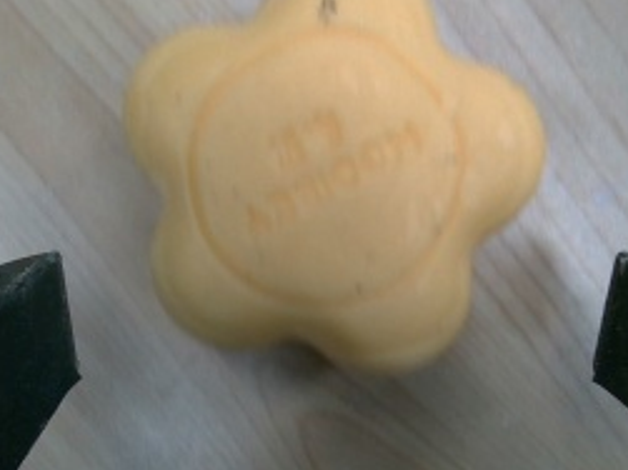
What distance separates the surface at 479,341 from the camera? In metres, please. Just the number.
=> 0.111
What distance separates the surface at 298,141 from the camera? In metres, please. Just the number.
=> 0.077
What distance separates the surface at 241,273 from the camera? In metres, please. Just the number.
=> 0.082
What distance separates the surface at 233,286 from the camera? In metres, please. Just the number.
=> 0.081
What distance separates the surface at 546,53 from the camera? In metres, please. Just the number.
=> 0.108
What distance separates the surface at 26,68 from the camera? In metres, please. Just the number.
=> 0.112
